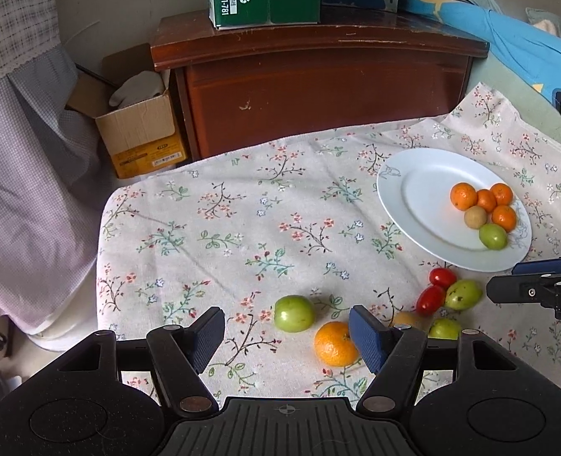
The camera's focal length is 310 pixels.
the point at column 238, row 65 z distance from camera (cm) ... 31.6
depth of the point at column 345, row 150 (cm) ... 39.0
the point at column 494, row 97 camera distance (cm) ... 36.6
